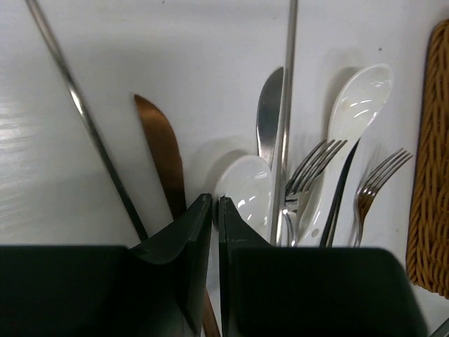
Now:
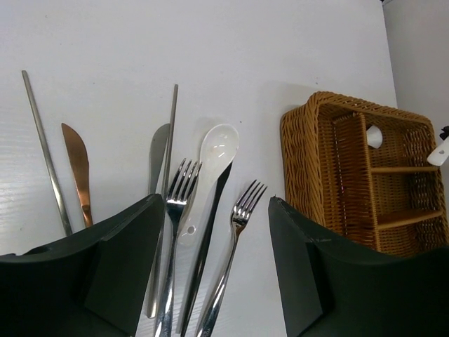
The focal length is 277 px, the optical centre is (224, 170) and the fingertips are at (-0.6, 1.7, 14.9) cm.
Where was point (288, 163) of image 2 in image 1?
[434, 109]
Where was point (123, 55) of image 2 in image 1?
out of view
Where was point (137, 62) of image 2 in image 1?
out of view
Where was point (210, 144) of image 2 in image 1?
[348, 100]
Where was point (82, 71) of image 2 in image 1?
out of view
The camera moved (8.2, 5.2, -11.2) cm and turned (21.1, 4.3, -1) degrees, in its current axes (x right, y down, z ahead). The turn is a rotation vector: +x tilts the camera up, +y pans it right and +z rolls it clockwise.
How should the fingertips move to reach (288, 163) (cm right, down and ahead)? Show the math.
In image 1: (434, 109)
Lens distortion: small
Without the rotation = (434, 109) rotated by (-21.1, -4.3, 1) degrees = (401, 216)
Parallax in x = 401 - 288 = 113 px
Pixels from centre = 401 - 224 = 177 px
Depth = (focal length * move right - pixels from centre * move ahead) / parallax = (277 * 8.2 - 177 * (-11.2)) / 113 = (2271.4 - (-1982.4)) / 113 = 4253.8 / 113 = 37.6 cm
Right of the camera ≈ 8.7 cm
Down from the camera ≈ -1.1 cm
From the fingertips = (right, down, depth) - fingertips = (8.7, -1.1, 37.6) - (-0.6, 1.7, 14.9) = (9.3, -2.8, 22.7) cm
Between the fingers? no
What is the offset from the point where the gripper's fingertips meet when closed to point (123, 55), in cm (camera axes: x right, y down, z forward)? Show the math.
In image 1: out of view, so can't triangulate
Depth ≈ 26.9 cm
Right of the camera ≈ -10.0 cm
Down from the camera ≈ -11.3 cm
From the fingertips = (right, down, depth) - fingertips = (-10.0, -11.3, 26.9) - (-0.6, 1.7, 14.9) = (-9.4, -13.0, 12.0) cm
Between the fingers? no
